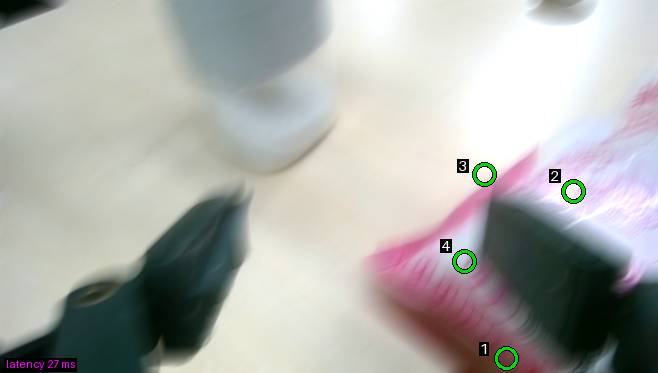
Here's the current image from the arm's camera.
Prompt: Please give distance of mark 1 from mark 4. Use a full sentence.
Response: The actual distance between mark 1 and mark 4 is close to 3.8 centimeters.

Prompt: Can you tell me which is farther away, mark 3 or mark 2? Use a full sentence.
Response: Checking mark 3 against mark 2, the farther from the camera turns out to be mark 3.

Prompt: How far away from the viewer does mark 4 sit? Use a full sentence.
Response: The distance between the camera and mark 4 comes out to 13.8 centimeters.

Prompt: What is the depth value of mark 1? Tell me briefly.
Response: Mark 1 sits 12.9 centimeters from the camera.

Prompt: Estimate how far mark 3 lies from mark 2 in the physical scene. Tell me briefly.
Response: Between mark 2 and mark 3, the distance is 7.6 centimeters.

